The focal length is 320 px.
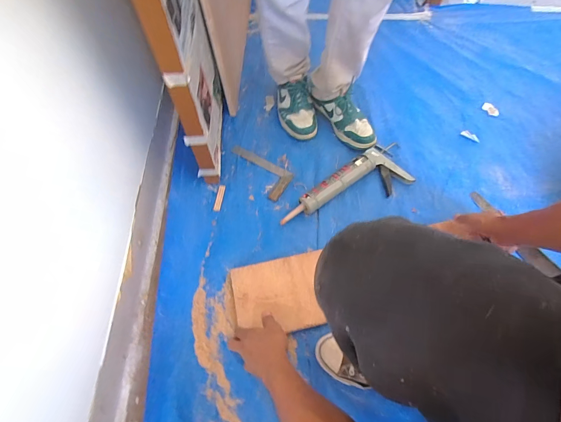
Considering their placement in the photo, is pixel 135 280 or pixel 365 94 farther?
pixel 365 94

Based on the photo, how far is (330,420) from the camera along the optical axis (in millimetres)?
343

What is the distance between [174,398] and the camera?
59.8 cm

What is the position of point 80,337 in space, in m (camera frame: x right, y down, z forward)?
(-0.393, 0.248, 0.620)

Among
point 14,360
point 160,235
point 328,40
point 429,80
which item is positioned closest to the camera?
point 14,360

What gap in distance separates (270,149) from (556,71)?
3.257ft

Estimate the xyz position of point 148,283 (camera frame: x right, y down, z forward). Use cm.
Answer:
(-30.1, 16.7, 72.4)

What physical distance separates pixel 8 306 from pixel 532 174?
4.058 feet

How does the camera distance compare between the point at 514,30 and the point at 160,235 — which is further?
the point at 514,30

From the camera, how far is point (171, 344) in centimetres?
63.6

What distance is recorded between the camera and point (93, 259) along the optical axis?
0.675 m

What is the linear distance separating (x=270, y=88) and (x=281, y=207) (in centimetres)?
43.8

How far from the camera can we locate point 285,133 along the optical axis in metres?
0.933

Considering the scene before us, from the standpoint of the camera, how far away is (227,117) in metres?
0.960

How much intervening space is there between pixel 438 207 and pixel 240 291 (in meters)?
0.545

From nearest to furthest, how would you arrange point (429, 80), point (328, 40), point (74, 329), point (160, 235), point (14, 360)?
point (14, 360) < point (74, 329) < point (328, 40) < point (160, 235) < point (429, 80)

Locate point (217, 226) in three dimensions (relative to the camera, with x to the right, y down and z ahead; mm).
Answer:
(-160, 39, 805)

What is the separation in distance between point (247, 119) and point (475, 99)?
0.717m

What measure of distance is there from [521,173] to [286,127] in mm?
659

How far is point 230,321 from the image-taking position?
0.689m

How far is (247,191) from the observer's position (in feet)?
2.793

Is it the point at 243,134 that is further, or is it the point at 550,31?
the point at 550,31

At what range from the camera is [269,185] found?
2.816 ft
